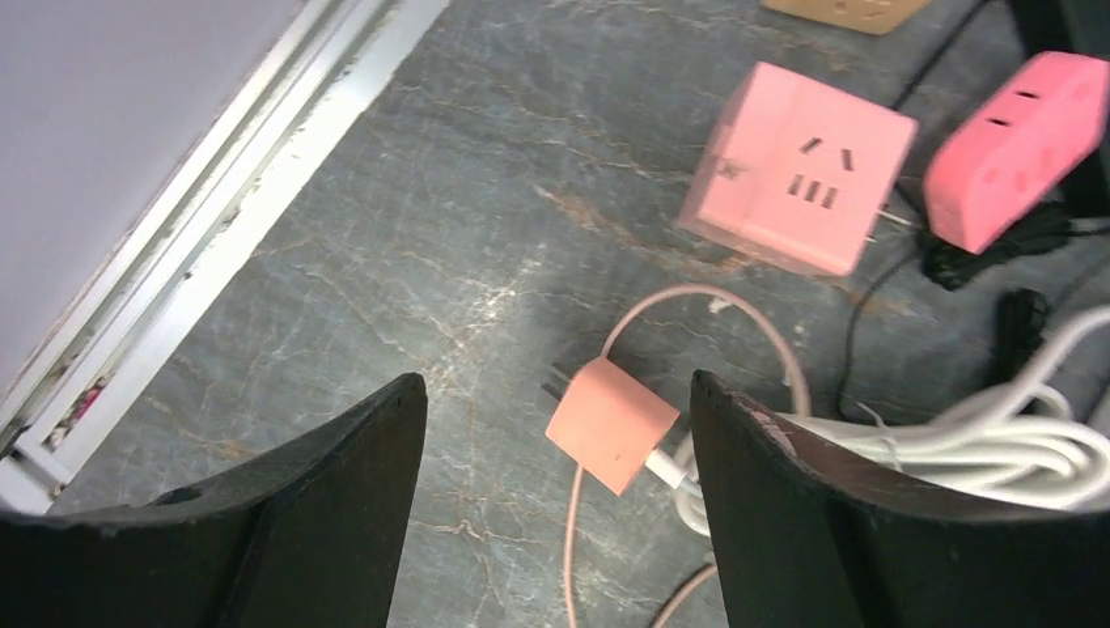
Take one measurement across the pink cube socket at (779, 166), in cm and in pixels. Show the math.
Actual size ≈ 6.3 cm
Edge pixels: (711, 139), (880, 207)
Size in pixels = √((880 − 711)² + (207 − 139)²) = 182 px
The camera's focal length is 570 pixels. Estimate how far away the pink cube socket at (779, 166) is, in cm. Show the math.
Depth = focal length × actual size / size in pixels = 570 × 6.3 / 182 = 19.7 cm
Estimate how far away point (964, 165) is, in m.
0.198
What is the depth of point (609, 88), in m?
0.255
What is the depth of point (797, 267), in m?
0.229
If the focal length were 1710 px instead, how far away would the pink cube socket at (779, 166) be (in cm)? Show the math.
Depth = focal length × actual size / size in pixels = 1710 × 6.3 / 182 = 59.2 cm
